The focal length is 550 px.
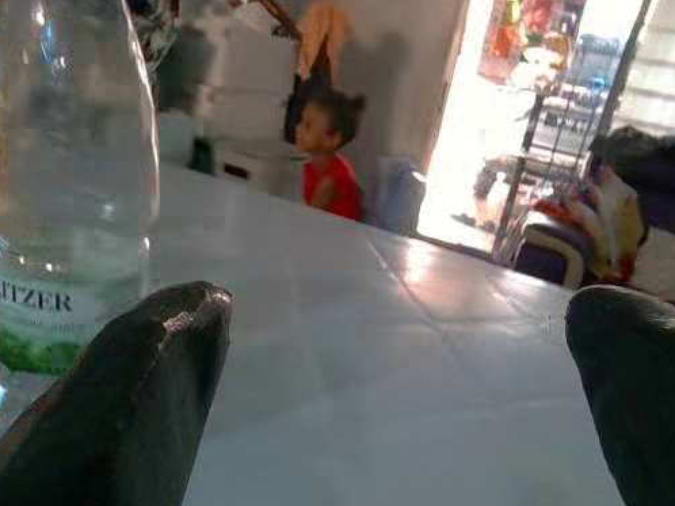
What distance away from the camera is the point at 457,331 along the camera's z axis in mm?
427

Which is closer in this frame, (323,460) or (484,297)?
(323,460)

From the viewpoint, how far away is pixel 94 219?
0.191 metres

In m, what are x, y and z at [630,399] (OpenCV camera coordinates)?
(0.043, 0.021, 0.078)

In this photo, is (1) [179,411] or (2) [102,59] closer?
(1) [179,411]

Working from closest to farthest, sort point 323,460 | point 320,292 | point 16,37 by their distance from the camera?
point 16,37, point 323,460, point 320,292

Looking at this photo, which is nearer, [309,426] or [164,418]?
[164,418]

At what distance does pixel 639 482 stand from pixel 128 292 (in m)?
0.177

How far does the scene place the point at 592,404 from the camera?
0.299ft

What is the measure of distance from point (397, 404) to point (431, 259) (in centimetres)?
29.5

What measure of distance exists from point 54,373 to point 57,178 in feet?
0.235

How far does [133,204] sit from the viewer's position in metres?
0.196

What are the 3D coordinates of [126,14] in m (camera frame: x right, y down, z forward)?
(-0.071, -0.081, 0.190)

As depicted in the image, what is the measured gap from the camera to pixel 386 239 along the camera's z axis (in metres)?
0.634

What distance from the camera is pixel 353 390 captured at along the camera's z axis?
1.053 ft

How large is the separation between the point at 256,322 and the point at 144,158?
8.05 inches

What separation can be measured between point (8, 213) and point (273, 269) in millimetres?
302

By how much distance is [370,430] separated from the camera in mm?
286

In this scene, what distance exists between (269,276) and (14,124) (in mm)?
298

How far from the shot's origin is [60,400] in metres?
0.061

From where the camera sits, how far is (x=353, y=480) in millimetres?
246

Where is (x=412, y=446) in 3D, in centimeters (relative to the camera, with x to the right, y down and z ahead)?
(3.9, 10.0, 27.7)

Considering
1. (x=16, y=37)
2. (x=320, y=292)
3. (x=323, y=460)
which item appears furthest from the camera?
(x=320, y=292)
